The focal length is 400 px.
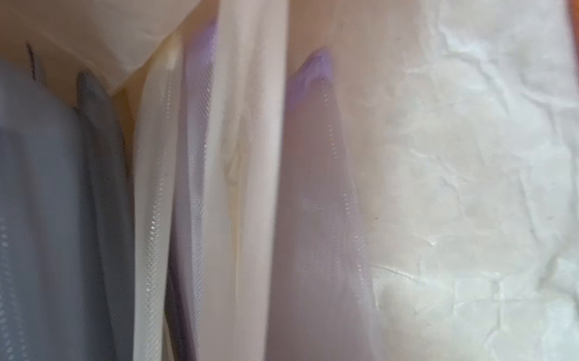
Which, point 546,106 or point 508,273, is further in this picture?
point 508,273

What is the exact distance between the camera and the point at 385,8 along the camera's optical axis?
134 millimetres

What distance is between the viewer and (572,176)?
0.142 metres

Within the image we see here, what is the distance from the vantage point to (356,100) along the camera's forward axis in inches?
6.08

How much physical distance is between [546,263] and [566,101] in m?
0.054

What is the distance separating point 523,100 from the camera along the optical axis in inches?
5.31

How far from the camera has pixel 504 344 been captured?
0.512 ft

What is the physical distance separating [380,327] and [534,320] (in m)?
0.058

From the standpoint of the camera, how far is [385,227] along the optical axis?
17.7cm

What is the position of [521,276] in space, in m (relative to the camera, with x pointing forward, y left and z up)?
(0.159, -0.082, -0.034)

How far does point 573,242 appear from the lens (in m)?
0.149

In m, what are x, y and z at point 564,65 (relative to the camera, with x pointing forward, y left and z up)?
(0.128, -0.072, 0.027)

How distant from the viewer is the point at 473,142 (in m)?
0.145

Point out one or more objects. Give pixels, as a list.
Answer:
- cream mesh pencil pouch (241,262)

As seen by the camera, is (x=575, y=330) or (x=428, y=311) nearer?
(x=575, y=330)

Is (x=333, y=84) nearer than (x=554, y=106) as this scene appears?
No

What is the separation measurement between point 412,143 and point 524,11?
1.76 inches

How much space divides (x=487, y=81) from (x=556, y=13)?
2.0 cm
